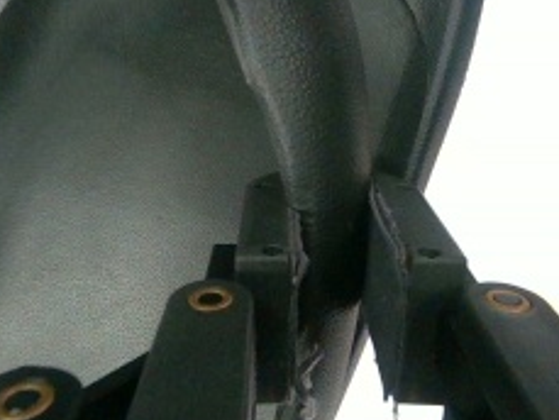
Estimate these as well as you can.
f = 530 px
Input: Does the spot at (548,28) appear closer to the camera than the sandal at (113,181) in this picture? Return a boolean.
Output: False
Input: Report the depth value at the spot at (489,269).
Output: It's about 31.3 centimeters away.
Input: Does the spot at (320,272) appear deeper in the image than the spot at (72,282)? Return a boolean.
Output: False
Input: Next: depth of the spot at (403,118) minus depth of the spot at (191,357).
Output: 7.7 centimeters.
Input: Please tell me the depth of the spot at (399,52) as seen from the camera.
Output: 14.1 centimeters or so.
